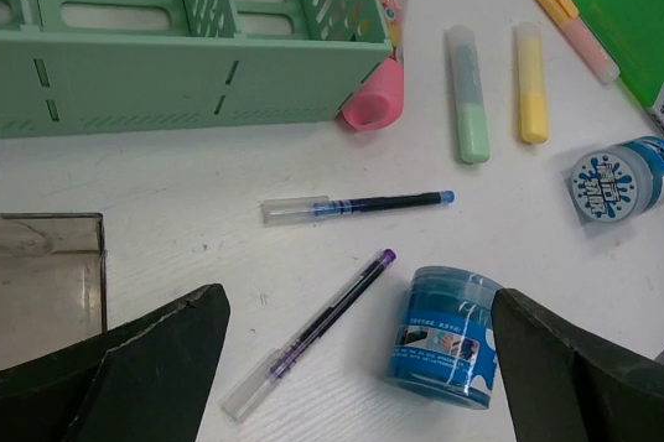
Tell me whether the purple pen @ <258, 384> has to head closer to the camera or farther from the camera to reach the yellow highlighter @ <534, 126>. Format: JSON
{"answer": "farther"}

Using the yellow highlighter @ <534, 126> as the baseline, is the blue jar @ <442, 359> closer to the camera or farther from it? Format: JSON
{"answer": "closer"}

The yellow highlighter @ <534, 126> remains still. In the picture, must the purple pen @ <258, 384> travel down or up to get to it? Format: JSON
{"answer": "up"}

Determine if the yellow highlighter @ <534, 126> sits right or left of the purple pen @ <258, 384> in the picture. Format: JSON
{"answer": "right"}

